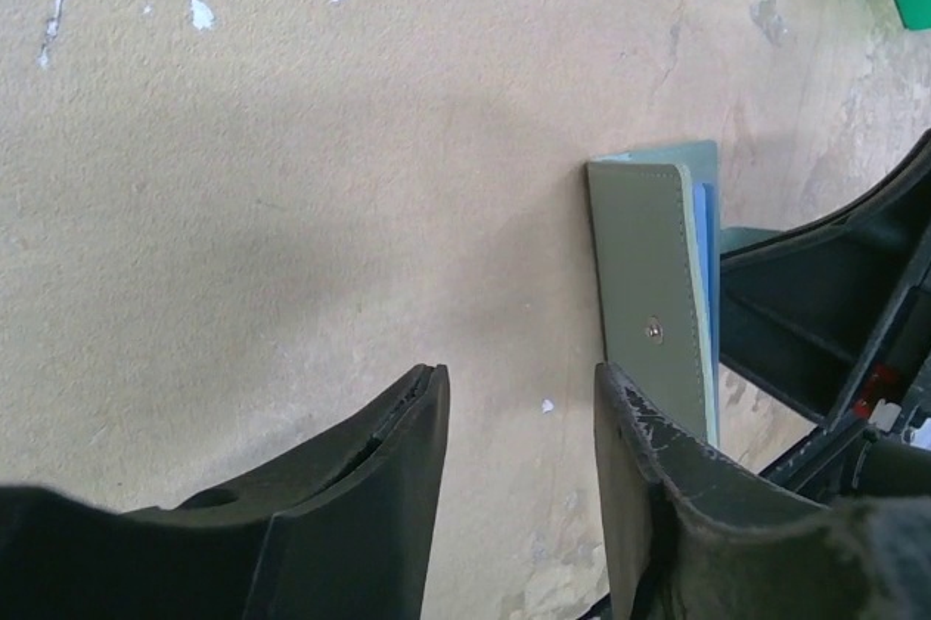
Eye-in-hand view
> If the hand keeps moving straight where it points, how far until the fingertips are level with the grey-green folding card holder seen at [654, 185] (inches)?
about 3.3 in
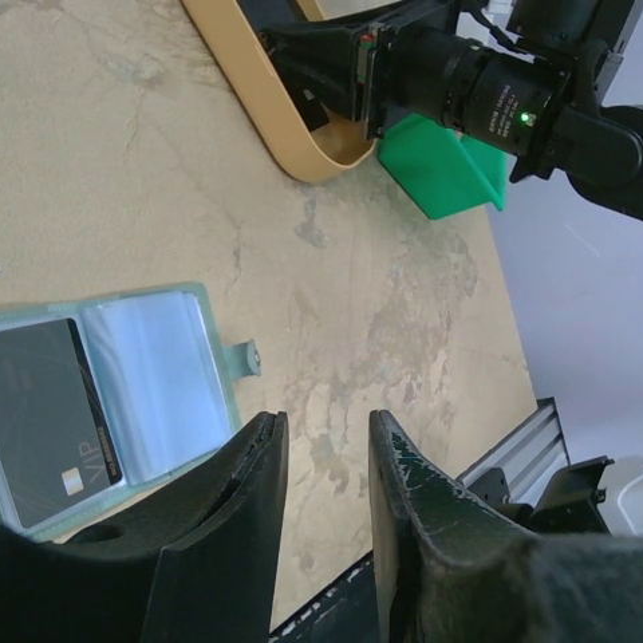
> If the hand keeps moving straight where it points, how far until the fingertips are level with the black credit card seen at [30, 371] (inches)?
about 3.1 in
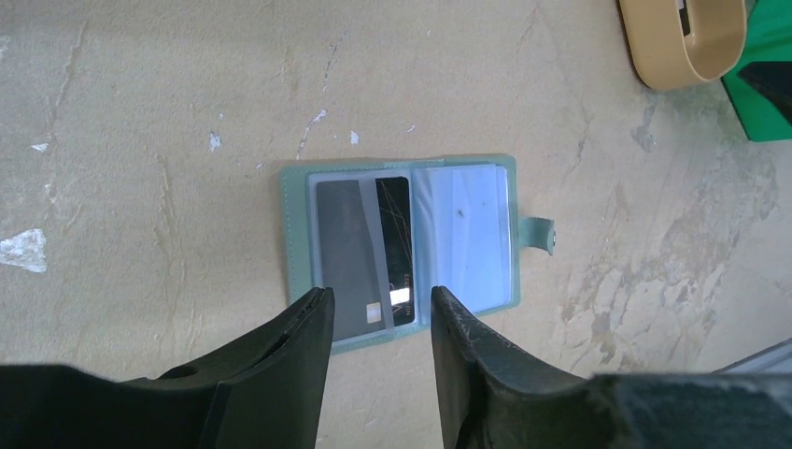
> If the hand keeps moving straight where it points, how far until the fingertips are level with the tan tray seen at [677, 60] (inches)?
about 8.4 in
